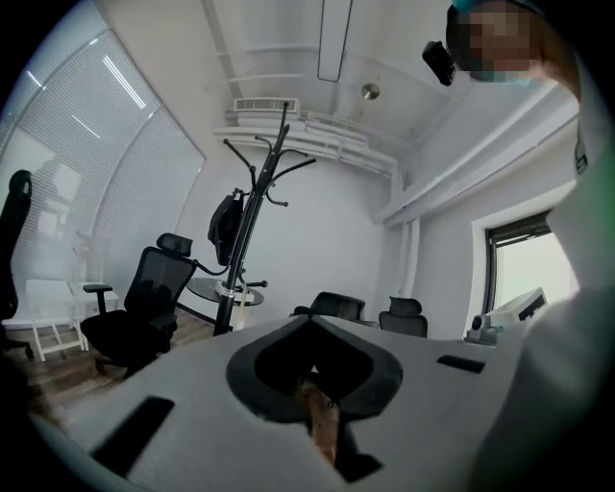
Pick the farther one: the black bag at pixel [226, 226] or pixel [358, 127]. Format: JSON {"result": "pixel [358, 127]"}
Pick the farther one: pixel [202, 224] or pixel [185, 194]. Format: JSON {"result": "pixel [202, 224]"}
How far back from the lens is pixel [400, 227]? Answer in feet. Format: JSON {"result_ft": 6.5}
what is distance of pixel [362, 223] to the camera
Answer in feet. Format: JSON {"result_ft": 6.4}
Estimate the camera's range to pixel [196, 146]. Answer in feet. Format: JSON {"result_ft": 5.0}
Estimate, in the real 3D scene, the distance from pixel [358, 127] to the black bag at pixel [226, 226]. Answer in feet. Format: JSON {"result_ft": 7.1}
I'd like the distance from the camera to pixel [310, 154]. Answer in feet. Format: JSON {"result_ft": 6.9}
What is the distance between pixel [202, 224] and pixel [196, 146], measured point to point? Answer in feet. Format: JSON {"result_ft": 3.8}
